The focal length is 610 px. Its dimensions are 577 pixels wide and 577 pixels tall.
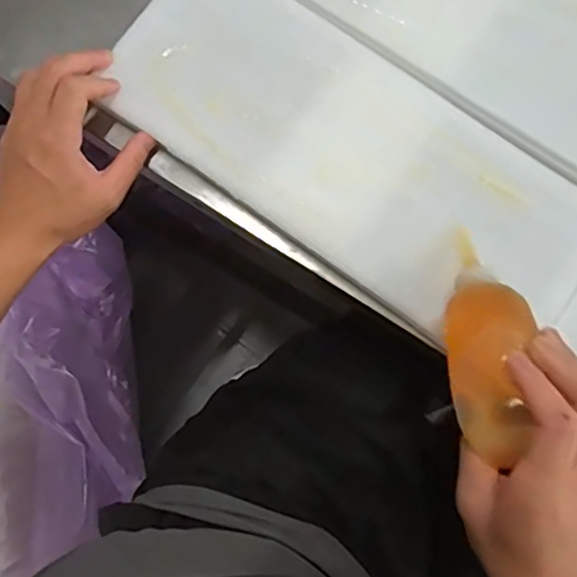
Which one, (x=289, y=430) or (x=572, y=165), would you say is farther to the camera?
(x=289, y=430)

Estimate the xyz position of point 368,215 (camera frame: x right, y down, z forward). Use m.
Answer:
(0.062, -0.057, 0.474)

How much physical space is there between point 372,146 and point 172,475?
0.306m

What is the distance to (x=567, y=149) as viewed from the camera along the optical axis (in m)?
0.460

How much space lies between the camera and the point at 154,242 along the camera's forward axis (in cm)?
116.8

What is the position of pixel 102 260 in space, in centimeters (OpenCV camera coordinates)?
(-20.3, -3.1, 67.0)

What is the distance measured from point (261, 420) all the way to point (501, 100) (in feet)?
1.058

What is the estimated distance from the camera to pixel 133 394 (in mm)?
785

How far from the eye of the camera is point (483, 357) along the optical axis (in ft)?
1.204

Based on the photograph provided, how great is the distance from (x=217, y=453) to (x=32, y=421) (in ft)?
1.105

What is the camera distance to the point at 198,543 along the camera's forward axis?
0.433 metres

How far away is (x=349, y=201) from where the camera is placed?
47.3cm

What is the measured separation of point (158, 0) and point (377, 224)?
24.5 cm

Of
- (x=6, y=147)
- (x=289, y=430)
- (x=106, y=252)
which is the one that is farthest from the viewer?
(x=106, y=252)

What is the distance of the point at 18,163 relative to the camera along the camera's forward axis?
0.425 meters

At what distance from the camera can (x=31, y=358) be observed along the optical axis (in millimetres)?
578

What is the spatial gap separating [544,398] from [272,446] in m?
0.259

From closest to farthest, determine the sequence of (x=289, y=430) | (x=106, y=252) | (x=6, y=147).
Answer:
(x=6, y=147) < (x=289, y=430) < (x=106, y=252)

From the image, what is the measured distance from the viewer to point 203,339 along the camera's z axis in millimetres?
1202

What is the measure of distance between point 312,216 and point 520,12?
0.224 metres

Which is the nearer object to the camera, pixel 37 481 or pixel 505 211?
pixel 505 211

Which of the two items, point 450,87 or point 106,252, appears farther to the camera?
point 106,252

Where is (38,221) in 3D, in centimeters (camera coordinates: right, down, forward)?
(-17.8, -4.8, 43.7)
